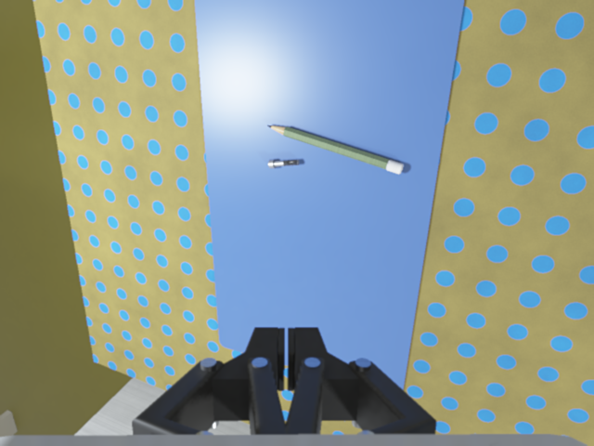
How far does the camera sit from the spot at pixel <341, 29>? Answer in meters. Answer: 0.346 meters, roughly.
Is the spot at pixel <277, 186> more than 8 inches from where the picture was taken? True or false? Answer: True.
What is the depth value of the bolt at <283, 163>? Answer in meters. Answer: Estimated at 0.403 meters.
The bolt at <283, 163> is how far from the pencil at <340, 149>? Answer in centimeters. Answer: Estimated: 6.0 centimeters.
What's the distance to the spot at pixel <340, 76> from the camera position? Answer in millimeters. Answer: Approximately 360 millimeters.
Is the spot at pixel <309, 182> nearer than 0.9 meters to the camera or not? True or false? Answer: True.
